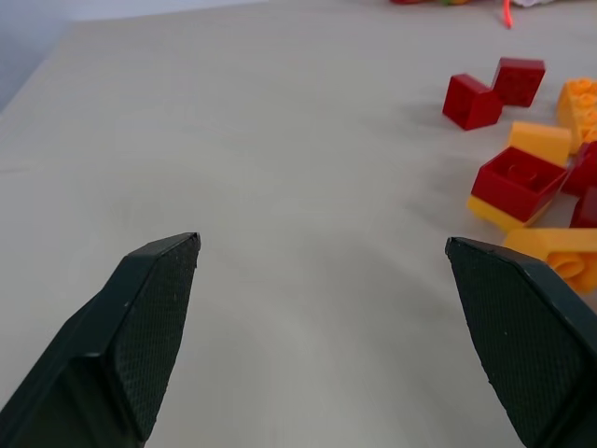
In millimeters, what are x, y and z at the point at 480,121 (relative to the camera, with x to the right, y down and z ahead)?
(133, -76, 266)

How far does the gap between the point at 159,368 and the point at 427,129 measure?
25.2cm

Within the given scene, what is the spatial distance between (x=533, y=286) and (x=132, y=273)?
76mm

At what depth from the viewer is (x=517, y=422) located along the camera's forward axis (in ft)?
0.23

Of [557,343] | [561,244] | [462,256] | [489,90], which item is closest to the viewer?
[557,343]

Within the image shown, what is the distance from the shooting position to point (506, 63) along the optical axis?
0.27 m

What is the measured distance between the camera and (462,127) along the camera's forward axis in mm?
268

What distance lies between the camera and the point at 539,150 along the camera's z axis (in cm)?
21.1

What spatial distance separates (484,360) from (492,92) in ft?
0.76

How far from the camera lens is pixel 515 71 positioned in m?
0.27

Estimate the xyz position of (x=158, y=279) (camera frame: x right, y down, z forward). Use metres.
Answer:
(-0.028, 0.011, 0.073)

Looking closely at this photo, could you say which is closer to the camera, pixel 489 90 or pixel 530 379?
pixel 530 379

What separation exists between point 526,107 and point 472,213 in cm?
14.1

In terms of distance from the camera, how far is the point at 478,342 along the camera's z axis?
0.08 m

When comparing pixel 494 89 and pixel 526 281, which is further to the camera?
pixel 494 89

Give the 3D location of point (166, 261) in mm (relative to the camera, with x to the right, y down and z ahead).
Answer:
(-28, 8, 78)

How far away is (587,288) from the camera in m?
0.16

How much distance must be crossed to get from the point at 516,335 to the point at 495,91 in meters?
0.27

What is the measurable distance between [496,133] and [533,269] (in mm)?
223

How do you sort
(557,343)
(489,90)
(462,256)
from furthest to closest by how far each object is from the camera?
(489,90) → (462,256) → (557,343)

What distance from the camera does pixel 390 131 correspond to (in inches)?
10.63

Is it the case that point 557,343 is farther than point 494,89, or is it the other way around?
point 494,89

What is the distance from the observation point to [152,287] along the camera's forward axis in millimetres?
70
